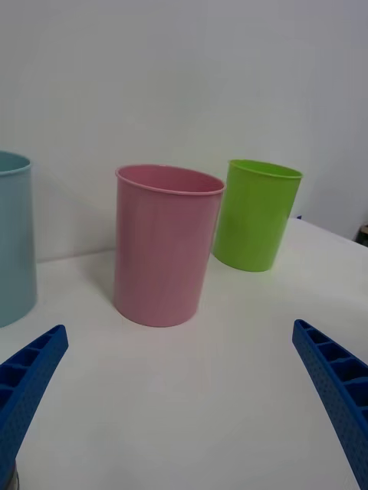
check: width of the pink bin located at [165, 230] < 9.6 cm?

No.

From the image, estimate how long the pink bin located at [165, 230] really is. In cm, please.

I make the pink bin located at [165, 230] about 26.7 cm.

